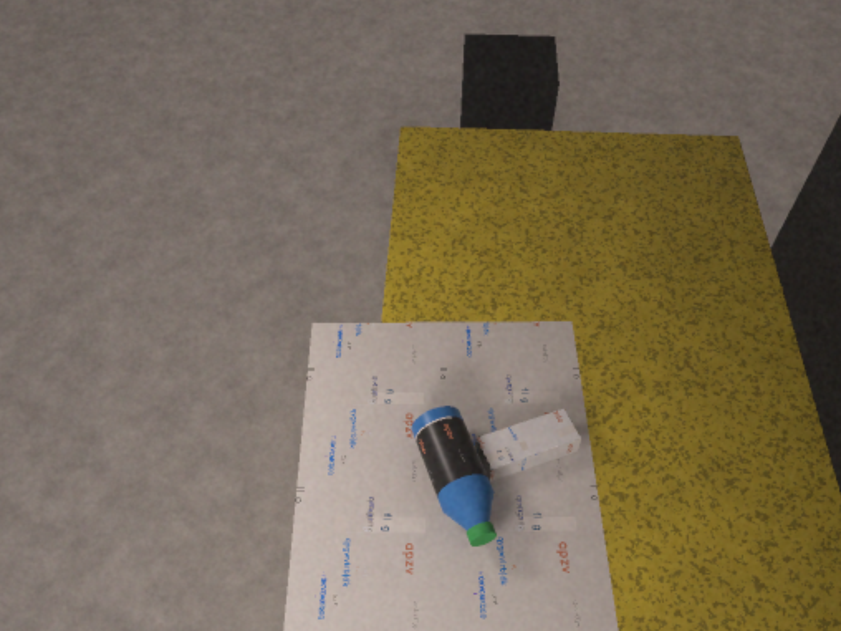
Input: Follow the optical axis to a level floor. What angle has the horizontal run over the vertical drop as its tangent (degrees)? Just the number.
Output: 39
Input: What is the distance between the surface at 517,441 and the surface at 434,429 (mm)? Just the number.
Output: 100
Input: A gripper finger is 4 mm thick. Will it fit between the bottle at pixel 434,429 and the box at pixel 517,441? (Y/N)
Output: Y
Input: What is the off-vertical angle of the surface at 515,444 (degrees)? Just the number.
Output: 90
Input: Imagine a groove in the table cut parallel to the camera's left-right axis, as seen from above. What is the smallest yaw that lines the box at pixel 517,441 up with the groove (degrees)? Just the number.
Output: 21
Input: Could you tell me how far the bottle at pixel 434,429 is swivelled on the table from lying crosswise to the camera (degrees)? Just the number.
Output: 72
